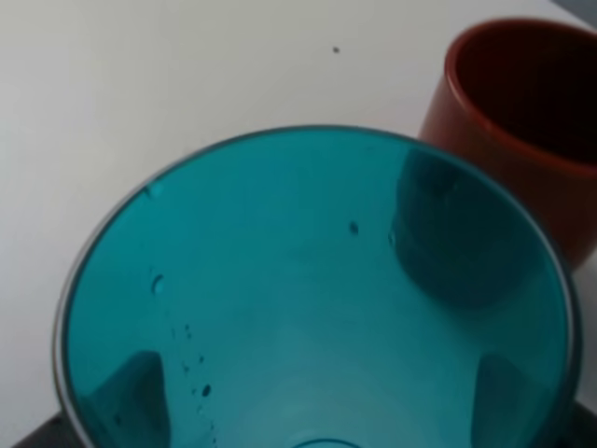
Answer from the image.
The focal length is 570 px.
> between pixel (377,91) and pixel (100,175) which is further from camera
pixel (377,91)
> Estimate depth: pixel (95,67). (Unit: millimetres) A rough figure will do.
~303 mm
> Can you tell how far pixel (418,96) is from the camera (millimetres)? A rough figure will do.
~326 mm
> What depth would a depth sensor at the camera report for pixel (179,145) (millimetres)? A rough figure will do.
~280 mm
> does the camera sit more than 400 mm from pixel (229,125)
no
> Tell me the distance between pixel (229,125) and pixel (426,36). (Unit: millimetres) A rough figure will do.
~154 mm
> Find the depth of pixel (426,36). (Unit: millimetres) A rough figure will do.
~364 mm
